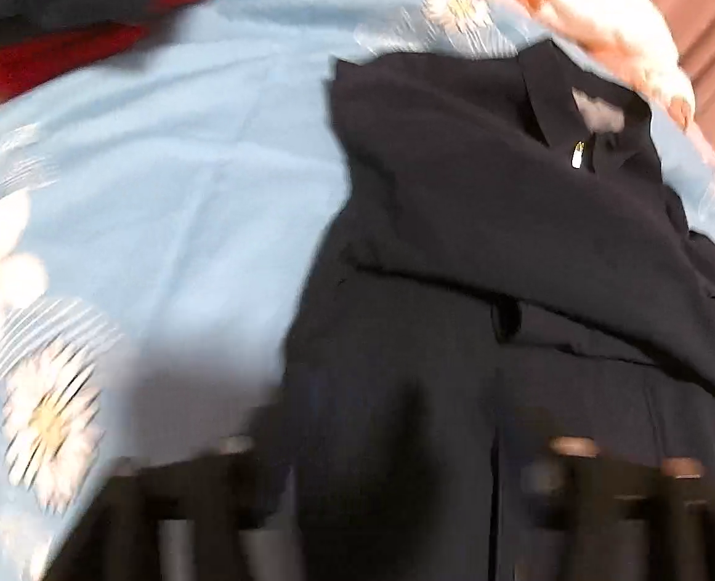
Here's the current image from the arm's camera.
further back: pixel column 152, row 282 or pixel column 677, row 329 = pixel column 677, row 329
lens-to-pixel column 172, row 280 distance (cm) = 15.4
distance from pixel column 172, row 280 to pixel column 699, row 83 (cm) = 173.9
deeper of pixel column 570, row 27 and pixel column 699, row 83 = pixel column 699, row 83
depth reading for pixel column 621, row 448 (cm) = 17.0
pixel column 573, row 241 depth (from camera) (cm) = 19.1
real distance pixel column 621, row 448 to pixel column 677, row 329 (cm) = 8.8
